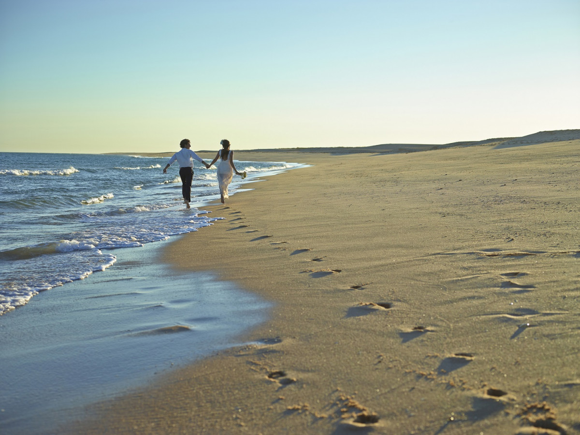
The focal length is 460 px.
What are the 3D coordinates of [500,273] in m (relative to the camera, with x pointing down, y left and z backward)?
(0.42, -1.60, -3.48)

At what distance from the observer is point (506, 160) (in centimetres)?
1441

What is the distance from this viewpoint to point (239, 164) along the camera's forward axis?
4303cm

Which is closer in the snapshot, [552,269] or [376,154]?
[552,269]

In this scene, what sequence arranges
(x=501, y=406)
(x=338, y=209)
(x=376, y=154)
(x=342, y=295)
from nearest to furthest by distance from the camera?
(x=501, y=406) → (x=342, y=295) → (x=338, y=209) → (x=376, y=154)

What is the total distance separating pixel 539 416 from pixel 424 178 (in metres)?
10.5

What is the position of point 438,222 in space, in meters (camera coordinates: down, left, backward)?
(0.06, -1.83, -5.66)

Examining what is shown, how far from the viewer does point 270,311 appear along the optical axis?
318 centimetres

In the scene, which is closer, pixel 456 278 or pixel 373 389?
pixel 373 389

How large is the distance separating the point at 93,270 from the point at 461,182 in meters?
7.74

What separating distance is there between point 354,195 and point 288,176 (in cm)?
979

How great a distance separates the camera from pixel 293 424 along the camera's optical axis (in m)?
1.85

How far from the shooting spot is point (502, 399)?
6.20ft

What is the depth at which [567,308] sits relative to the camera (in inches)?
107

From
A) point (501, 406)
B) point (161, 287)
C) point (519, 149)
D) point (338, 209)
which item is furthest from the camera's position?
point (519, 149)

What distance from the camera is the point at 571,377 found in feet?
6.57

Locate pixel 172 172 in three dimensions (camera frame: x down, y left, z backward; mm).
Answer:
(-3377, 8794, -34312)

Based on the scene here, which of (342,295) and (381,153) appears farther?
(381,153)

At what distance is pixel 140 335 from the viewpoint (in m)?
2.87

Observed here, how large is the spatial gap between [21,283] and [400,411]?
12.6 feet

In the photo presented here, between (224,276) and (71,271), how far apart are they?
5.60 ft

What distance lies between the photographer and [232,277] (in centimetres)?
419

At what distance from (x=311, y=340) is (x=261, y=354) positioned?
11.9 inches
